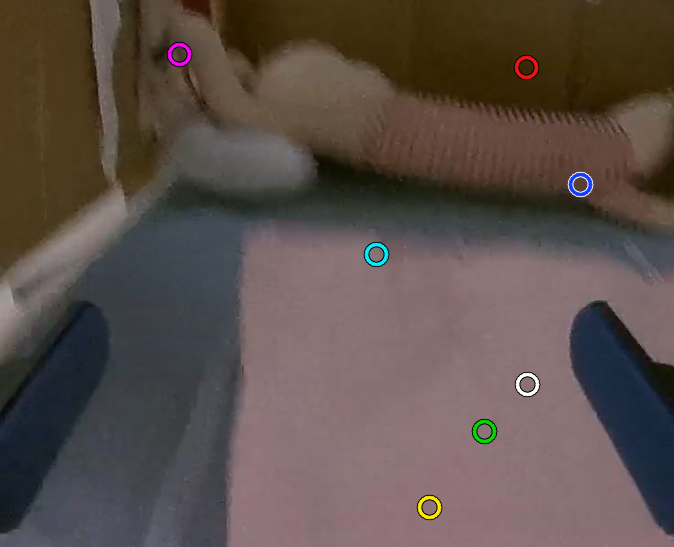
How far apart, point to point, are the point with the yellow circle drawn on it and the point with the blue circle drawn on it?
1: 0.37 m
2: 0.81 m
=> 2
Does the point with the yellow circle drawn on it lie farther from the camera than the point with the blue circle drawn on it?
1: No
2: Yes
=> 1
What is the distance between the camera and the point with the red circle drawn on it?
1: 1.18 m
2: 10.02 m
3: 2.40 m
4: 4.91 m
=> 1
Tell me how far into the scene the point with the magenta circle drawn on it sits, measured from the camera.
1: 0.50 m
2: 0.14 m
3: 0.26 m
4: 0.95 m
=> 4
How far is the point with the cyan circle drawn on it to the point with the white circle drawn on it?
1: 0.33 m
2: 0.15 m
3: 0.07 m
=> 2
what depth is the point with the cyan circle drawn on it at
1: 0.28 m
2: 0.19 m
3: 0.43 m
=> 3
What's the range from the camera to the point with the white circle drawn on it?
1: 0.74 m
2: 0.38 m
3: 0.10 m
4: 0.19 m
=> 2
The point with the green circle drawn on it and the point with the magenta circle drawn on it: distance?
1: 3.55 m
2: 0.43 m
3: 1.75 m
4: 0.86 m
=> 4
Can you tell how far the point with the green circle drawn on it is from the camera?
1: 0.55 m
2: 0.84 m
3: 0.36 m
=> 3
